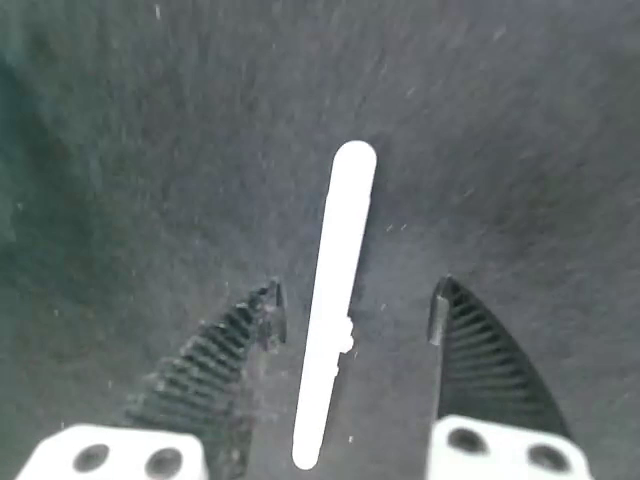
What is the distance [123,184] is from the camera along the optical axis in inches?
5.62

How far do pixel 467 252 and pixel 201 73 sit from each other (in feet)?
0.322

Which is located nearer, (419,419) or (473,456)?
(473,456)

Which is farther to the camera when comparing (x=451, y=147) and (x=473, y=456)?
(x=451, y=147)

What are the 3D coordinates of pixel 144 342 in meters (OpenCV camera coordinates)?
(-0.067, 0.042, 0.178)

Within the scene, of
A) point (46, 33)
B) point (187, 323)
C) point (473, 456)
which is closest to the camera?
point (473, 456)

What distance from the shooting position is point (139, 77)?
125 millimetres

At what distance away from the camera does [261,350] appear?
11.5 centimetres

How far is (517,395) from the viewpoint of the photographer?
87mm

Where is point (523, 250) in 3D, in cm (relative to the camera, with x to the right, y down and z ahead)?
(6.7, 0.5, 14.7)

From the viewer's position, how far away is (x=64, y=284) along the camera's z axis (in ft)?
0.544

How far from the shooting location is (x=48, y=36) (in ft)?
0.397

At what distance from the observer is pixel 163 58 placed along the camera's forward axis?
0.122 meters

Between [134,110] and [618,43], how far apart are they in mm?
130

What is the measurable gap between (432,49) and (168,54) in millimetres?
70

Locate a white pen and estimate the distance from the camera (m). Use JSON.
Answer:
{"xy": [335, 301], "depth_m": 0.159}

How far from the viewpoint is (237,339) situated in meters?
0.107

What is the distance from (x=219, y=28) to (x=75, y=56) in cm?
4.1
